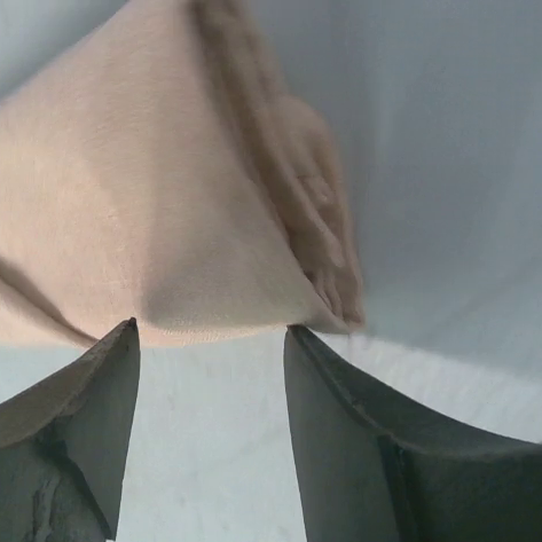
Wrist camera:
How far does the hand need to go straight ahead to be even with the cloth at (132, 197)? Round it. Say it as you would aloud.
three centimetres
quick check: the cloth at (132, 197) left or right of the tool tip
left
